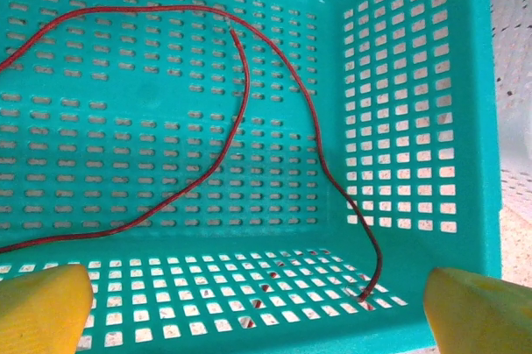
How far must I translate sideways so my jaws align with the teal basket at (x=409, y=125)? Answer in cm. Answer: Right: 9.7 centimeters.
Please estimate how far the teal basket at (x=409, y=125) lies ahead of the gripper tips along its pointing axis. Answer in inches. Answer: About 5.4 inches.
